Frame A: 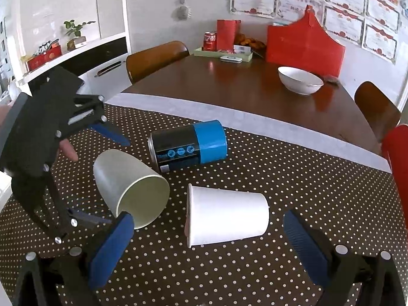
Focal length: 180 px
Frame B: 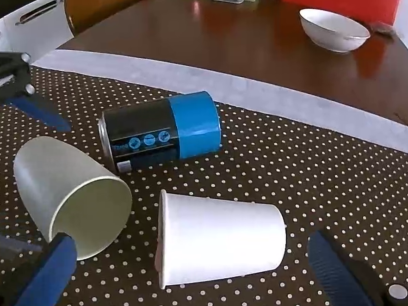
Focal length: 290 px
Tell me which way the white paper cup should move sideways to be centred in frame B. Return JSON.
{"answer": "right"}

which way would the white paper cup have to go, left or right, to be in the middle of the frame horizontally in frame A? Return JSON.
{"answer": "right"}

